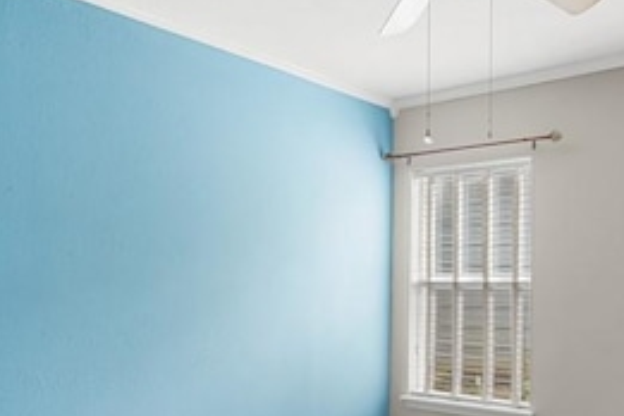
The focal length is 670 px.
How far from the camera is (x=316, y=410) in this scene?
406cm

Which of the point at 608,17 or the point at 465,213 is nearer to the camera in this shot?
the point at 608,17

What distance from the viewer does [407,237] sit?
464 centimetres

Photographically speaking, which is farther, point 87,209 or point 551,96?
point 551,96

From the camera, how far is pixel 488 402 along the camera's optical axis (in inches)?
159

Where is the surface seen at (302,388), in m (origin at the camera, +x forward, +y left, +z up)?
(4.00, 0.05, -1.10)

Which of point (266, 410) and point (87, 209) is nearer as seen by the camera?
point (87, 209)

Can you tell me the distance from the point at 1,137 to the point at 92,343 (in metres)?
0.91

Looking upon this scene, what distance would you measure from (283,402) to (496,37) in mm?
2325

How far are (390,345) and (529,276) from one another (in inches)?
45.4

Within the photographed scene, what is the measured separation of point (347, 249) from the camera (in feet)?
14.4

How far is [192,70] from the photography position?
369 cm

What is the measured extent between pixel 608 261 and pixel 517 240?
65 cm

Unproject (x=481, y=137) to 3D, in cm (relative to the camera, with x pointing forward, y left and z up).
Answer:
(430, -110, 43)

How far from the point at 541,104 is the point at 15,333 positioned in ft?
9.90

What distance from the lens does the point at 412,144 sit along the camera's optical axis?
15.4ft

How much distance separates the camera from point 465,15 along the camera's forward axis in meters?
3.32

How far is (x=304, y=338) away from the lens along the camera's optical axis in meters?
4.06

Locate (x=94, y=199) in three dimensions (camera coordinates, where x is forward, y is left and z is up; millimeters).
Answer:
(3244, 936, 7)

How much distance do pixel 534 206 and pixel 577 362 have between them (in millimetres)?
969

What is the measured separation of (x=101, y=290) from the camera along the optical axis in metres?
3.21
